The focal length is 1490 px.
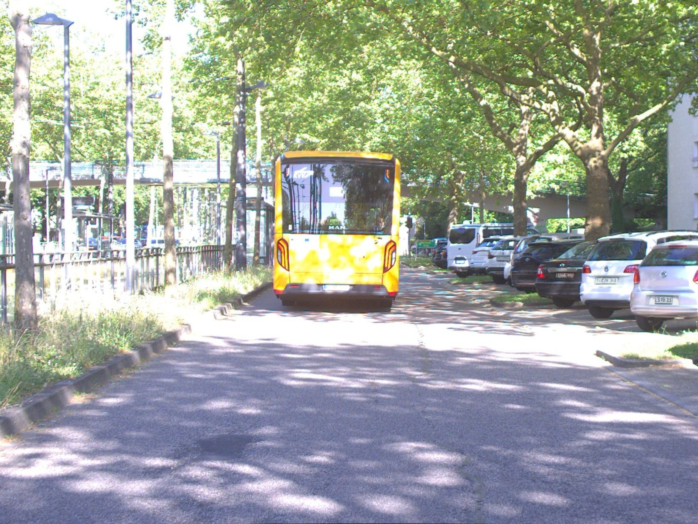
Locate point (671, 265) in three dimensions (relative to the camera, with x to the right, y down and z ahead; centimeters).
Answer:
(501, 5, 2317)

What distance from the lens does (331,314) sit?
28121mm

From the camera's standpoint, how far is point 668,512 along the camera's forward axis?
8383 mm

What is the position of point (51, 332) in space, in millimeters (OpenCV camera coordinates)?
(-3244, 767, 16337)

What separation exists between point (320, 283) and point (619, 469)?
19721mm

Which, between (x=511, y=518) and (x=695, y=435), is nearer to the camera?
(x=511, y=518)

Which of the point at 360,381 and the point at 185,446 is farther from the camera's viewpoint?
the point at 360,381

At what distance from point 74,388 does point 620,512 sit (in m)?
6.26

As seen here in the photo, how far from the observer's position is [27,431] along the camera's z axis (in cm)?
1126

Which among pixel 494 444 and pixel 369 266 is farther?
pixel 369 266

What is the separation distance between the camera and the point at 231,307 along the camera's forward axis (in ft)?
92.7

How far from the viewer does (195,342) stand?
20510mm

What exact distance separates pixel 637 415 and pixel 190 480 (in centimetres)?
505

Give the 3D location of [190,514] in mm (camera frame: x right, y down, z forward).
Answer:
(-866, 1370, 8178)

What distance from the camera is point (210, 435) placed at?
1122cm

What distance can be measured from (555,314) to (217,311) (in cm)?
657

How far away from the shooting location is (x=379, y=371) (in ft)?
54.7

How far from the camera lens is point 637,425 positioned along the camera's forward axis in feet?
40.1

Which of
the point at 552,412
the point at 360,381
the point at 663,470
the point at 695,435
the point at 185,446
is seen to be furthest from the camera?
the point at 360,381

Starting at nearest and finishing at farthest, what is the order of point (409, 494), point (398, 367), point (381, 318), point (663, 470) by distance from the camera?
point (409, 494) → point (663, 470) → point (398, 367) → point (381, 318)

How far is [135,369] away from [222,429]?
184 inches

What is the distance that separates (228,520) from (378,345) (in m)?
12.8

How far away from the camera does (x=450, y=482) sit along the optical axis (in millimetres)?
9310
